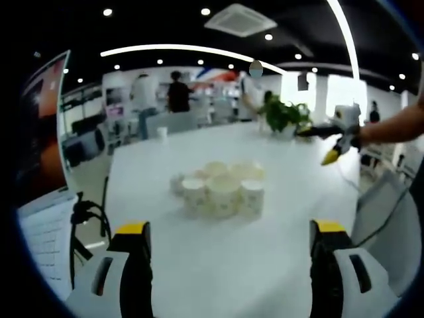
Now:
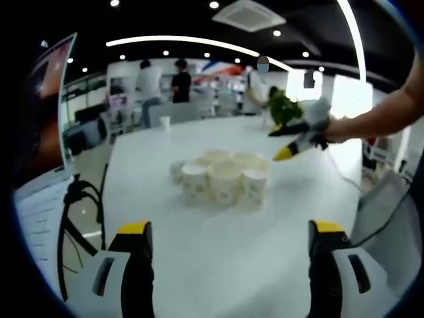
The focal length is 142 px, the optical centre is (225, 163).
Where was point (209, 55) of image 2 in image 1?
[202, 62]
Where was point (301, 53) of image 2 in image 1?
[293, 56]
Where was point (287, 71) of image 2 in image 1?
[280, 74]
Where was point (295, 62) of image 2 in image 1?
[288, 65]
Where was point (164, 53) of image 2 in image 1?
[158, 62]
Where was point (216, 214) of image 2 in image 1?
[218, 225]
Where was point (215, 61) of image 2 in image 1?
[209, 68]
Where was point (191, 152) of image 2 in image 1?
[189, 163]
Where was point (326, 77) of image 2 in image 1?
[320, 77]
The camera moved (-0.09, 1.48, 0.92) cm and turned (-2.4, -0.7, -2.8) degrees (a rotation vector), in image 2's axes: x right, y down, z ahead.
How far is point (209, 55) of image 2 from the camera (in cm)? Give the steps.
In image 1: (202, 62)
Lens distortion: too large to triangulate
Depth ~ 420.7 cm
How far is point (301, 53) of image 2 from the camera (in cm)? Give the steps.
In image 1: (293, 56)
Lens distortion: too large to triangulate
Depth ~ 312.2 cm
